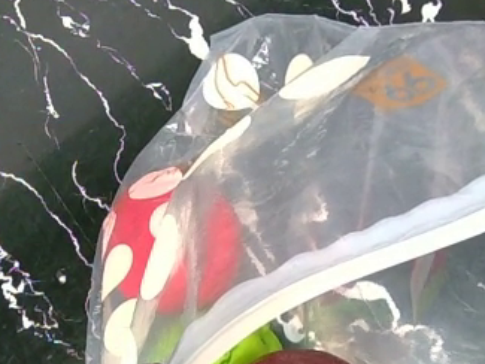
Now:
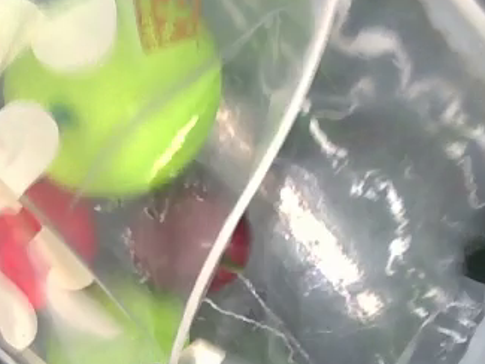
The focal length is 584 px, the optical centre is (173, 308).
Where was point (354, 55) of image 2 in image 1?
[350, 300]
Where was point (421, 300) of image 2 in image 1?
out of view
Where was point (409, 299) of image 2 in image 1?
out of view
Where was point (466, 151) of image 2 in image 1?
out of view
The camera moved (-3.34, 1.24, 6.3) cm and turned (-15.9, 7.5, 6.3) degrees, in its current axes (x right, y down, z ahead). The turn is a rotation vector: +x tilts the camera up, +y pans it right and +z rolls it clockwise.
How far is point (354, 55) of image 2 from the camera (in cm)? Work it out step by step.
Same point in image 1: (350, 300)
Lens distortion: small
With the camera's turn undone = (350, 300) rotated by (15.9, -7.5, -6.3) degrees = (264, 120)
Parallax in x = 264 - 354 = -90 px
Pixels from centre = 264 - 173 = 91 px
Depth = (focal length · move right - pixels from centre · move ahead) / parallax = (584 · (-3.34) - 91 · 6.3) / (-90) = (-1950.56 - 573.3) / (-90) = -2523.86 / (-90) = 28.0 cm
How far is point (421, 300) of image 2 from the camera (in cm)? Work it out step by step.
Same point in image 1: out of view, so can't triangulate
Depth by eye ≈ 32.6 cm
